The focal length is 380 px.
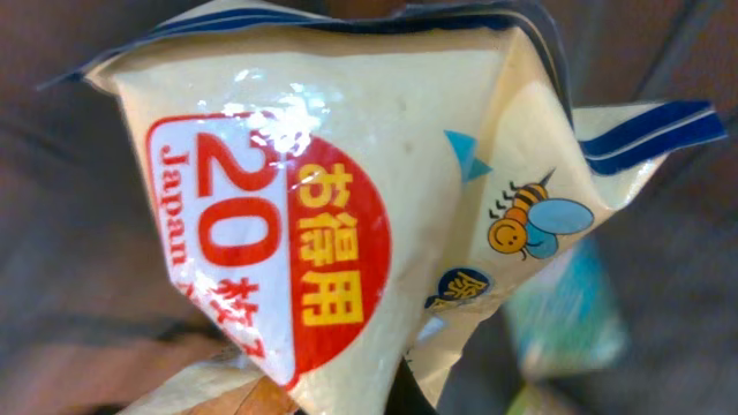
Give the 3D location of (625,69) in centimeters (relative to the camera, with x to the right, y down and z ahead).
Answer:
(12.2, -6.6, 17.7)

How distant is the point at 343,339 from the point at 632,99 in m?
0.200

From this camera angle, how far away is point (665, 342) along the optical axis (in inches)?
7.97

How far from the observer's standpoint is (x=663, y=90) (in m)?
0.174

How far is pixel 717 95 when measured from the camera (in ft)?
0.523

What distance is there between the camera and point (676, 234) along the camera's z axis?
206 millimetres

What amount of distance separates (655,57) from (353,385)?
186 mm

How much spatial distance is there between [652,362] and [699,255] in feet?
0.210

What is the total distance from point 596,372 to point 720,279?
8.2 centimetres

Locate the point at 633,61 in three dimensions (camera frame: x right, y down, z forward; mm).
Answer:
(121, -68, 170)

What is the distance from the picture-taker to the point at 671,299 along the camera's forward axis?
0.204 metres

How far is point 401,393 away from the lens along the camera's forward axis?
0.063 m

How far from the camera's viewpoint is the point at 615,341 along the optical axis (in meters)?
0.209

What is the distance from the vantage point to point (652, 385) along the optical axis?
0.661 feet

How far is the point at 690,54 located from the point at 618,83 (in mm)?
37

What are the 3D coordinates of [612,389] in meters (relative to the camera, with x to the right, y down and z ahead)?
(0.135, 0.101, 0.207)

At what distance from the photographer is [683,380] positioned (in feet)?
0.647
